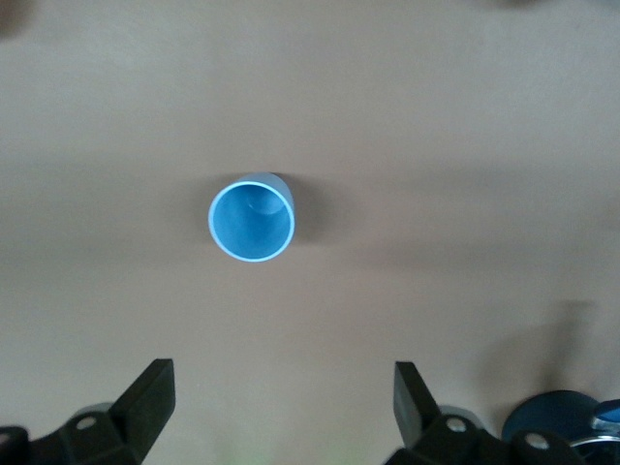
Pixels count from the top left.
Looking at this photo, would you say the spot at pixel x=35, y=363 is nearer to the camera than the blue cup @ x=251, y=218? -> Nope
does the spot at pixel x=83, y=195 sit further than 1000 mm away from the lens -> Nope
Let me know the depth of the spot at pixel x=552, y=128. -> Around 41 cm.
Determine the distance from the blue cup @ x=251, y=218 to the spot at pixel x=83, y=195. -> I get 21 cm.
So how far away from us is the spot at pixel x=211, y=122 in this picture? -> It's 42 cm away.
